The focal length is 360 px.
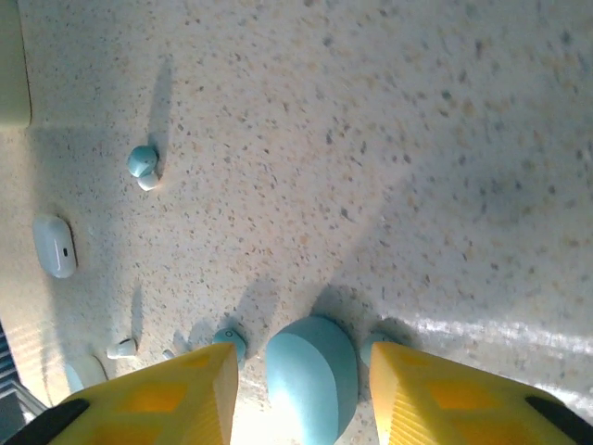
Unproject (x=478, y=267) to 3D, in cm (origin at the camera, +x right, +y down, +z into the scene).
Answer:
(6.3, 1.4, 12.7)

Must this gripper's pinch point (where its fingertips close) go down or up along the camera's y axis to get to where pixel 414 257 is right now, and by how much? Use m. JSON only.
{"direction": "up", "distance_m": 0.023}

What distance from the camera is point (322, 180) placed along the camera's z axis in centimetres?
15.6

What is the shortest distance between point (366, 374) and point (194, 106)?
0.161 meters

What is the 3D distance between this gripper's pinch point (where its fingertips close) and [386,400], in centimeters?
2.4

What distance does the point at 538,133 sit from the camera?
0.107m

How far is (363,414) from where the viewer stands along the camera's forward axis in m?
0.176

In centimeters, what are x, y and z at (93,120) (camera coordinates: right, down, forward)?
(-14.9, -7.7, 26.2)

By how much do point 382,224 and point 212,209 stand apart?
0.102m

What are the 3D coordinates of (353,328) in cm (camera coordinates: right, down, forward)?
(2.6, 4.7, 16.7)

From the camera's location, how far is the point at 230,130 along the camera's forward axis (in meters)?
0.182

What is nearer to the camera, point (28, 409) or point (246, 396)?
point (246, 396)

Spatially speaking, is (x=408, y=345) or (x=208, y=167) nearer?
(x=408, y=345)

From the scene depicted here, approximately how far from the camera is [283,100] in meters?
0.158

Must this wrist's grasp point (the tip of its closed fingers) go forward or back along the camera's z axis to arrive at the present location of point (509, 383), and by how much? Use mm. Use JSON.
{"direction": "back", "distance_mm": 26}

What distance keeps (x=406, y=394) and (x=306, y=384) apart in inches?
4.04

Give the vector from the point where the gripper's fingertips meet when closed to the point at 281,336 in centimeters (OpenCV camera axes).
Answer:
(-0.9, 1.6, 7.3)

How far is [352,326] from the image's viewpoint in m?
0.167

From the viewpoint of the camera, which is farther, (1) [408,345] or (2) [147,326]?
(2) [147,326]

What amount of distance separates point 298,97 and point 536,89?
0.086m

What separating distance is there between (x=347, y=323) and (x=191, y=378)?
4.24 inches

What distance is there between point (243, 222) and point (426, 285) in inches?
3.86

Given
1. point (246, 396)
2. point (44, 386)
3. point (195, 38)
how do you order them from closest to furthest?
point (195, 38) < point (246, 396) < point (44, 386)

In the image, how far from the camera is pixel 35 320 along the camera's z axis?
19.23 inches

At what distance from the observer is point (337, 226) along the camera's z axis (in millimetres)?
158

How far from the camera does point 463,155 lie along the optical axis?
121 mm

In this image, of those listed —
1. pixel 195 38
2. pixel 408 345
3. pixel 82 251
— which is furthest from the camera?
pixel 82 251
